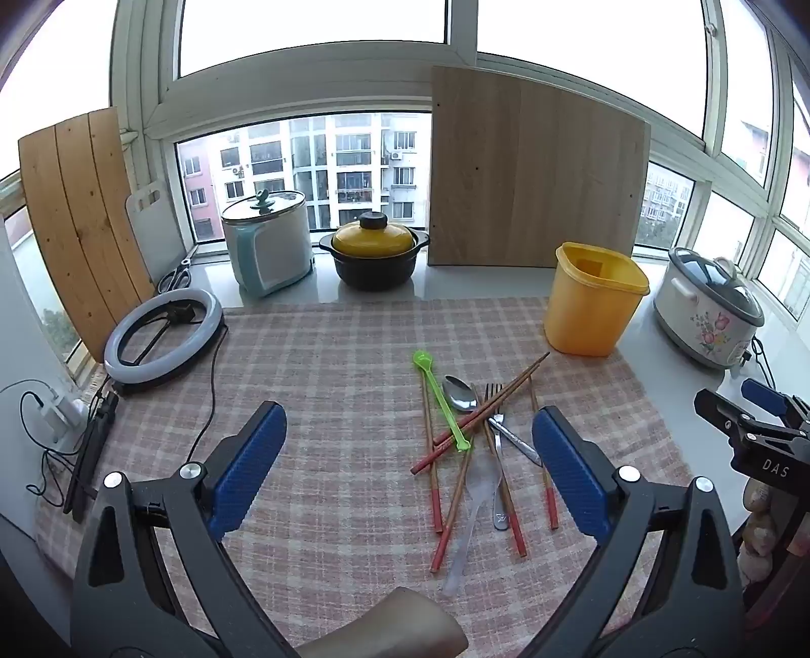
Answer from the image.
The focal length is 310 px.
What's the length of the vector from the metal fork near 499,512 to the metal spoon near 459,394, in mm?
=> 151 mm
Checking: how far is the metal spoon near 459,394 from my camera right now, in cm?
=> 36.5 cm
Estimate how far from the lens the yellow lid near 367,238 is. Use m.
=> 0.514 m
